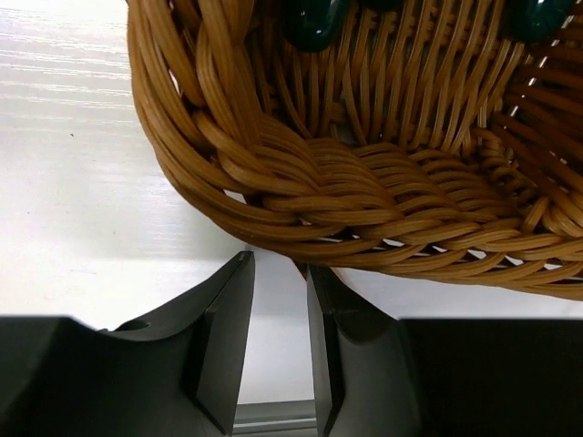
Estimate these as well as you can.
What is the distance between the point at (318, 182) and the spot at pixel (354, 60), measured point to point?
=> ~5.5 cm
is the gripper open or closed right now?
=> it's open, with a gap between the fingers.
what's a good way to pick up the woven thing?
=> grip it gently by the rim
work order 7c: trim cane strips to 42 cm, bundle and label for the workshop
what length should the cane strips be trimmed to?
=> they should be trimmed to 42 cm.
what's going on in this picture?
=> a black two-fingered gripper is next to a brown woven basket with some shiny dark green things in it, on a white surface.
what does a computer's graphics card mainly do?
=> it renders the images that get shown on the screen.
